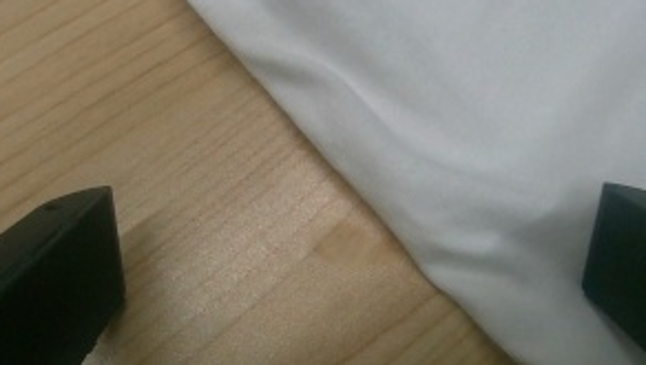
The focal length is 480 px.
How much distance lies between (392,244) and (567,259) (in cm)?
3.4

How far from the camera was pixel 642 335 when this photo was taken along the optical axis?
79 mm

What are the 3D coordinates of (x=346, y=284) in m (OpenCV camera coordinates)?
(0.005, 0.021, 0.101)

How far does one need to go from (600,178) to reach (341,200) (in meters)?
0.054

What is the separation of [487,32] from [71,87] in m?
0.103

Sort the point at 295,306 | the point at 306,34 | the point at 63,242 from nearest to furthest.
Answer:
the point at 63,242
the point at 295,306
the point at 306,34

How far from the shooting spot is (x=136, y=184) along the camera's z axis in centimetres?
10.6

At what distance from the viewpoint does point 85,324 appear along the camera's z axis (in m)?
0.074

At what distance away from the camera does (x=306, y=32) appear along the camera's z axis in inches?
4.71

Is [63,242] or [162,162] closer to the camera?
[63,242]

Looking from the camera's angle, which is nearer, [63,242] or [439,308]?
[63,242]

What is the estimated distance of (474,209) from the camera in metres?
0.103

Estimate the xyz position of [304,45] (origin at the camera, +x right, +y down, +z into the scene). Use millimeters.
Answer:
(-5, -34, 119)

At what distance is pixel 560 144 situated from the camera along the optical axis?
110mm

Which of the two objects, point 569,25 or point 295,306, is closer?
point 295,306

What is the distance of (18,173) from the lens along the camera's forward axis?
0.105 metres

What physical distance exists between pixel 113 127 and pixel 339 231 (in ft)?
0.190

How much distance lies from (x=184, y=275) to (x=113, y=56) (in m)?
0.058

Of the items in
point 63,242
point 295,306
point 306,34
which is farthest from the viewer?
point 306,34

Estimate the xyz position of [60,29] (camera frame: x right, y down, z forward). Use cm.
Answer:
(-6.7, -3.9, 11.8)

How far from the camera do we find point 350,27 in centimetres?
12.0

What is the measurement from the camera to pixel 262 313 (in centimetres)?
9.8

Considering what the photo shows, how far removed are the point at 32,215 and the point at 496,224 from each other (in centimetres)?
8.7
